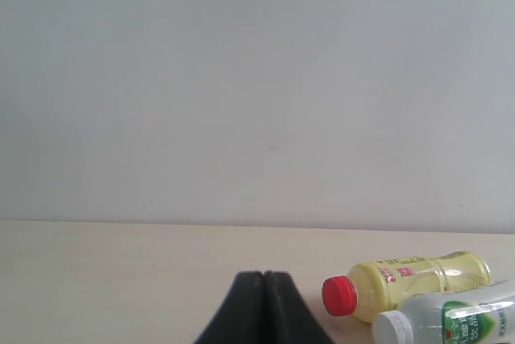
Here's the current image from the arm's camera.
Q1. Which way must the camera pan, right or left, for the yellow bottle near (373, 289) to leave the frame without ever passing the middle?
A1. Left.

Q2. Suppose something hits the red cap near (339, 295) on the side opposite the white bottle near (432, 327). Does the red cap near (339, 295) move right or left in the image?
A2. Right.

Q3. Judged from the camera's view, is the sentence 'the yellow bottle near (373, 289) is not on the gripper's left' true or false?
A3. True.

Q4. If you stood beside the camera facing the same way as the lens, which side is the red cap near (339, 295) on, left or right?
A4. Right.

